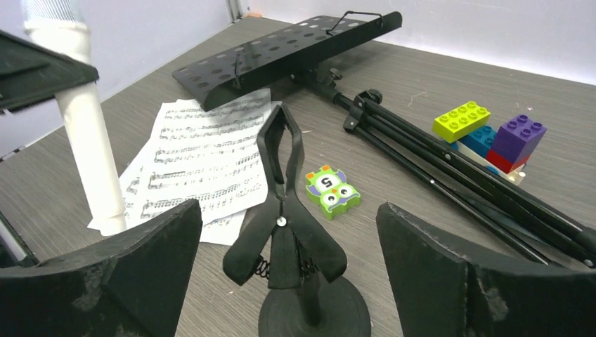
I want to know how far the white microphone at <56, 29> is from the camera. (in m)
0.257 m
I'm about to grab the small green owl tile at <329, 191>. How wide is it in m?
0.050 m
